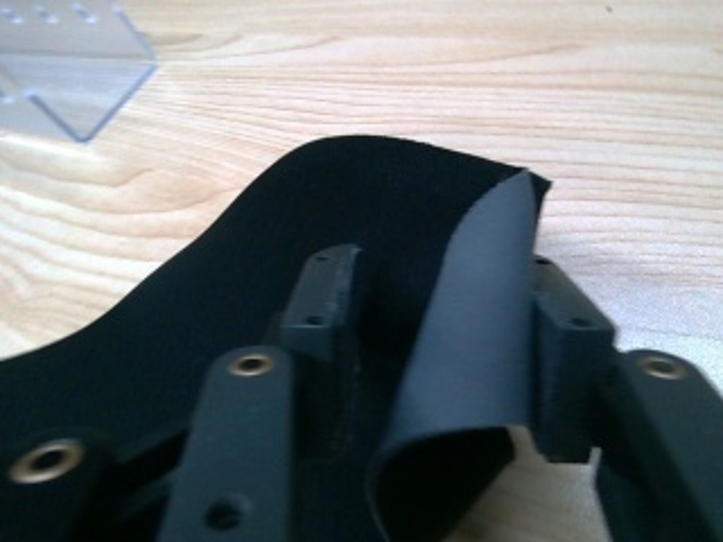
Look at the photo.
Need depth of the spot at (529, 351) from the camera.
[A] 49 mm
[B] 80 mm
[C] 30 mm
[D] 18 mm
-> [B]
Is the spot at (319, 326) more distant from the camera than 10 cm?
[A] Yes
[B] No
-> [B]
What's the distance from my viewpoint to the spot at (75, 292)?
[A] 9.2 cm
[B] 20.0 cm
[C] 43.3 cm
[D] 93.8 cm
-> [B]
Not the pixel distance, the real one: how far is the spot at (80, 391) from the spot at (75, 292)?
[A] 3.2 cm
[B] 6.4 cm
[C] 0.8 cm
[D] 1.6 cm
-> [B]
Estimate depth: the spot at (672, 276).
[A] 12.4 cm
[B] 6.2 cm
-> [A]
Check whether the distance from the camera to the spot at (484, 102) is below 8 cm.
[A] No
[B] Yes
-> [A]
